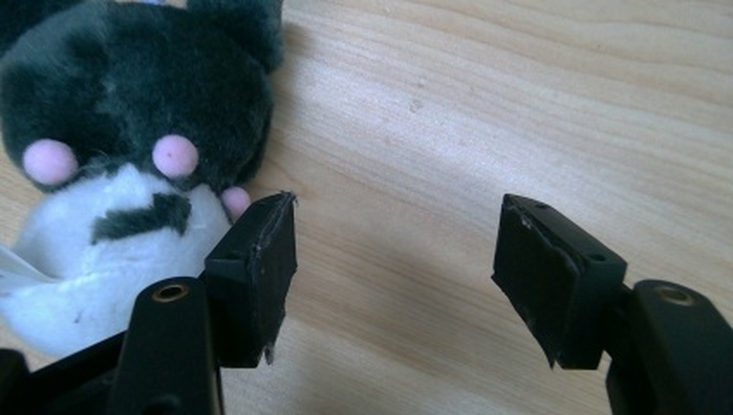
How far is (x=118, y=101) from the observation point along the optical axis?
0.092m

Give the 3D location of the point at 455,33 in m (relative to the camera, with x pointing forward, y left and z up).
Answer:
(0.149, -0.036, 0.069)

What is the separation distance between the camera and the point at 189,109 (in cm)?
9.8

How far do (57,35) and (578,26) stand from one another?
17.5 cm

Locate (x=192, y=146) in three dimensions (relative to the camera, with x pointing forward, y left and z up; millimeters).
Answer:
(96, 44, 16)

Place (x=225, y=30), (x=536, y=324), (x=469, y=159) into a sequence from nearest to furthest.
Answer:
(x=536, y=324)
(x=225, y=30)
(x=469, y=159)

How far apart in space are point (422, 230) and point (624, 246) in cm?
7.5

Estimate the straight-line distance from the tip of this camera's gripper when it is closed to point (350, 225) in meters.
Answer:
0.027

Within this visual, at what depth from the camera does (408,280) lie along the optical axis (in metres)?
0.133

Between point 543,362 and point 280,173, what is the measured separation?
0.376ft

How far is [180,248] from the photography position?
0.291 feet

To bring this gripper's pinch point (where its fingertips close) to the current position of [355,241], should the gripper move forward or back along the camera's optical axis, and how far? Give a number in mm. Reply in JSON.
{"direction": "forward", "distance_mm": 22}

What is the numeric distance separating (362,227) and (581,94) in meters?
0.101

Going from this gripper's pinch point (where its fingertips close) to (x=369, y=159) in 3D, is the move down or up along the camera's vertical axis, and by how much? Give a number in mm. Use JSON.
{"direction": "up", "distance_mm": 24}

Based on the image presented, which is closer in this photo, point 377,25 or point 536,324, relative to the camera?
point 536,324

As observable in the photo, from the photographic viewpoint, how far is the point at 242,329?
0.069 meters

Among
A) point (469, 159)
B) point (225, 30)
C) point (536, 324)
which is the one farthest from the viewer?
point (469, 159)

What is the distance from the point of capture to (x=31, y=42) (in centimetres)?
9.3

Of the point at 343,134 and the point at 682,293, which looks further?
the point at 343,134

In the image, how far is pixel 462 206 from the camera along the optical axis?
0.453 ft

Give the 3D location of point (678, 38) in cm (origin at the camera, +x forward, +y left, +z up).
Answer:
(15.2, -12.7, 6.8)

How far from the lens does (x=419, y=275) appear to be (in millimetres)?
134

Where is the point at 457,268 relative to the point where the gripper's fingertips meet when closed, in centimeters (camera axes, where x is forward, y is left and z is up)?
(2.2, -2.4, -1.6)

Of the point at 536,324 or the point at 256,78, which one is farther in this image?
the point at 256,78

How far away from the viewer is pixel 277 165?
0.138 metres

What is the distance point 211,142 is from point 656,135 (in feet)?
0.528

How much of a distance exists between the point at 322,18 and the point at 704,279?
0.174 meters
